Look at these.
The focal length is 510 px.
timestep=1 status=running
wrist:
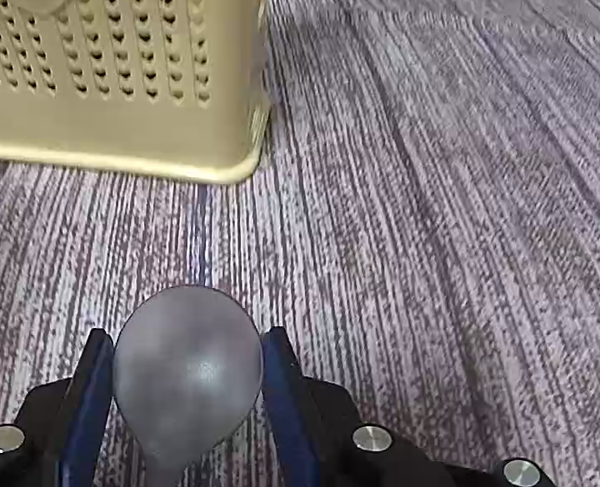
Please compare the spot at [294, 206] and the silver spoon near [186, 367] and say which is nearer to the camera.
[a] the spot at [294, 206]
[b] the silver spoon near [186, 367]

[b] the silver spoon near [186, 367]

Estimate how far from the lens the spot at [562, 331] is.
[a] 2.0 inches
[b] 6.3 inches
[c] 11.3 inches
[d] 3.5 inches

[b] 6.3 inches

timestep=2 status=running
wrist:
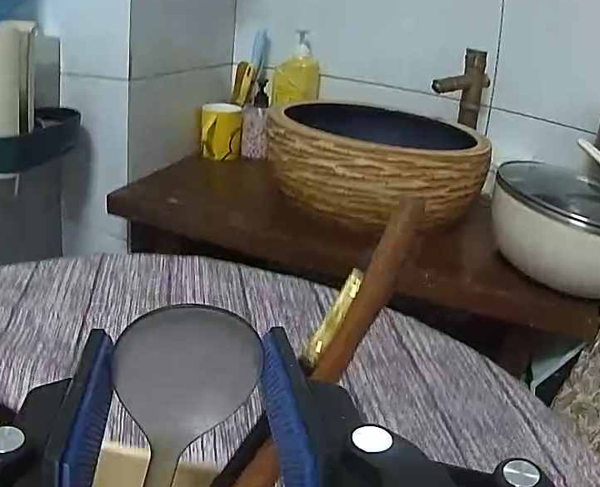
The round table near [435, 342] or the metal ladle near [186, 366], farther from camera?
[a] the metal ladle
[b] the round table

[b] the round table

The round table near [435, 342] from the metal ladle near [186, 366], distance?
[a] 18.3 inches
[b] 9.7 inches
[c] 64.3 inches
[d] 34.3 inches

[a] 18.3 inches

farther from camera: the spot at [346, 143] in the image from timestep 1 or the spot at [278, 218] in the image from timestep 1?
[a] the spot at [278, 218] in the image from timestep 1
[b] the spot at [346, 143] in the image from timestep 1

[b] the spot at [346, 143] in the image from timestep 1

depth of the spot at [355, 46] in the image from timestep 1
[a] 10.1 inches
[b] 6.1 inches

[a] 10.1 inches

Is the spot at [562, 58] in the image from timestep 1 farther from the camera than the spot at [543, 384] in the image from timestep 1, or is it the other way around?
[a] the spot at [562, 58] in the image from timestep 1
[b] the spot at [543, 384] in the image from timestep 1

[a] the spot at [562, 58] in the image from timestep 1

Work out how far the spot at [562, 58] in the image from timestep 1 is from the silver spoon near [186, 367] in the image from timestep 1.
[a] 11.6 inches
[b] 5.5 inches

[a] 11.6 inches

